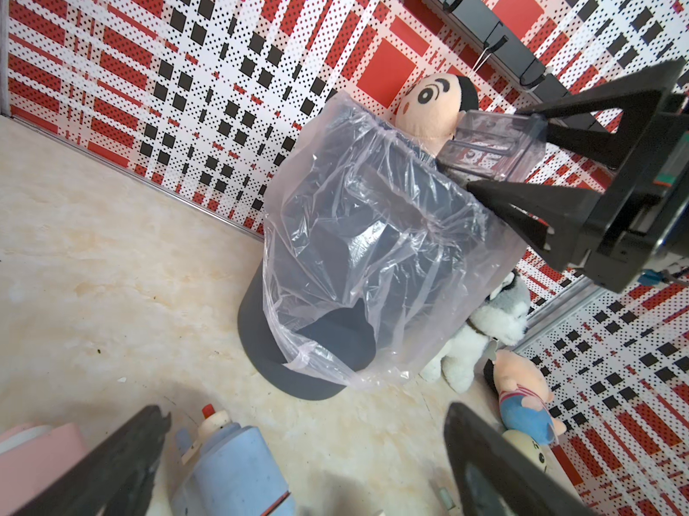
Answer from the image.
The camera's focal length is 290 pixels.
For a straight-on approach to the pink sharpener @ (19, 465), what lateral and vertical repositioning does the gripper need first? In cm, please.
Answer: 14.9 to the left / 7.4 down
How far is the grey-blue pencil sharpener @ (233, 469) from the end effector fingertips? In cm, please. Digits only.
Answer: 14.2
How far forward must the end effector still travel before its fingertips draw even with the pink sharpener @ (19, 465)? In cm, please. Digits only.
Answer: 2.8
